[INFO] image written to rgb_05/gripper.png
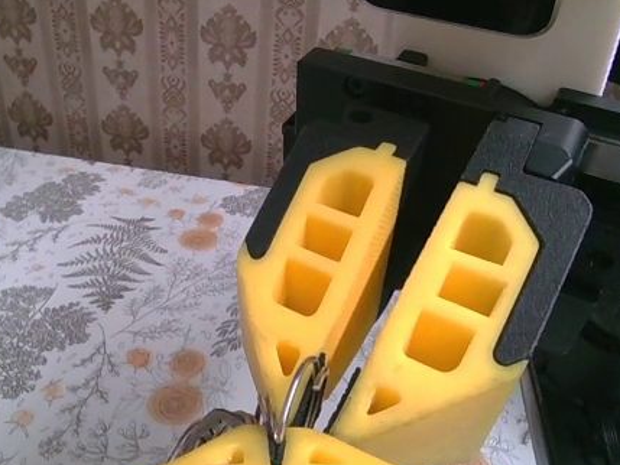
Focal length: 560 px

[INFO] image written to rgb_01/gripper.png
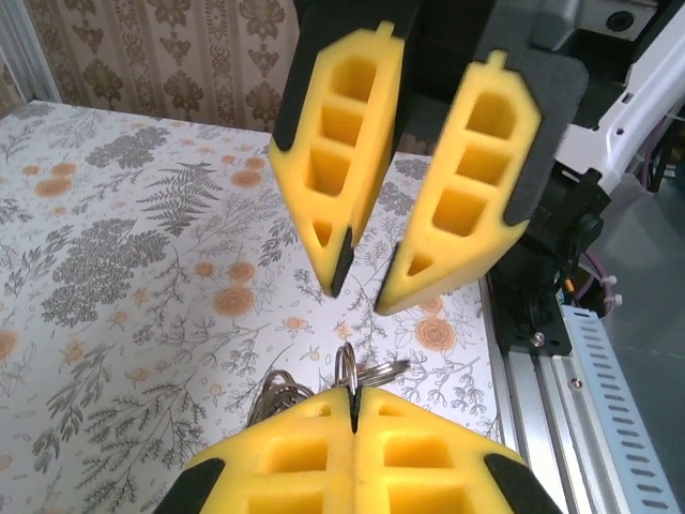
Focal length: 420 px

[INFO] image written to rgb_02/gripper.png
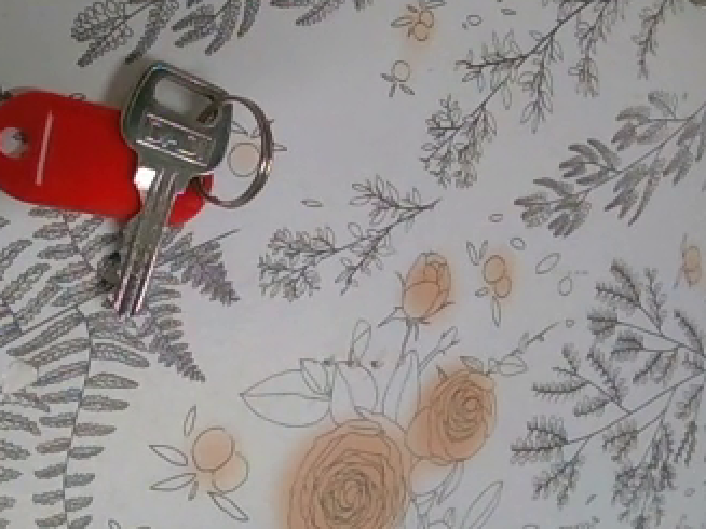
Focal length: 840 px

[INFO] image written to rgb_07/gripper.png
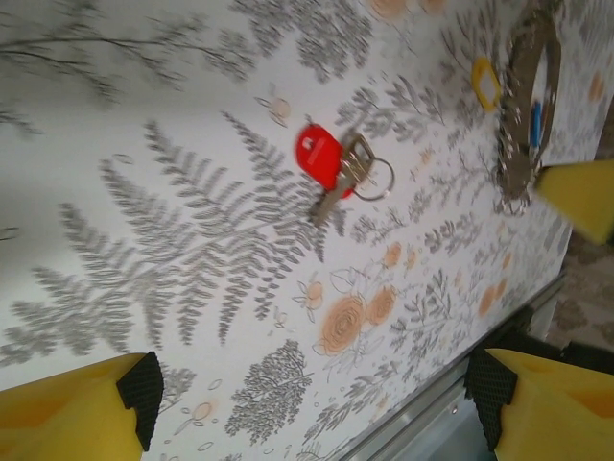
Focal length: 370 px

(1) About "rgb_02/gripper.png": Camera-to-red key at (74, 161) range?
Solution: Depth: 16.5 cm.
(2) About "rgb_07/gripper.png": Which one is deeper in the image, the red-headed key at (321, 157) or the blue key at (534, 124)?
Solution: The blue key is further.
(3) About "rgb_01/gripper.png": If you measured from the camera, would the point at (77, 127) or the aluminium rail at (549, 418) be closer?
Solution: The aluminium rail at (549, 418), I think.
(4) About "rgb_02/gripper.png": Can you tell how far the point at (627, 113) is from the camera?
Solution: Close to 27.7 cm.
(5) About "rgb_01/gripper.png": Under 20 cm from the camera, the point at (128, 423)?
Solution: no
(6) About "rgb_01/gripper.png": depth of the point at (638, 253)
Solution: Its depth is about 53.3 cm.
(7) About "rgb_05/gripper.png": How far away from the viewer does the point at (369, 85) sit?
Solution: The camera is 14.2 cm from the point at (369, 85).
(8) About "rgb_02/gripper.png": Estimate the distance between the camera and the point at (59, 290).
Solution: Around 16.8 cm.
